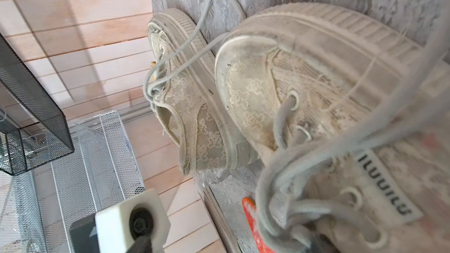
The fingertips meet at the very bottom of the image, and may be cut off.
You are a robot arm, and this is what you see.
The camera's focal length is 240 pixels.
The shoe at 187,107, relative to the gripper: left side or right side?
left
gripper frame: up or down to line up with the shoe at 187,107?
down
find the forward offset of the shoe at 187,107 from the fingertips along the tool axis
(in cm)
16.3
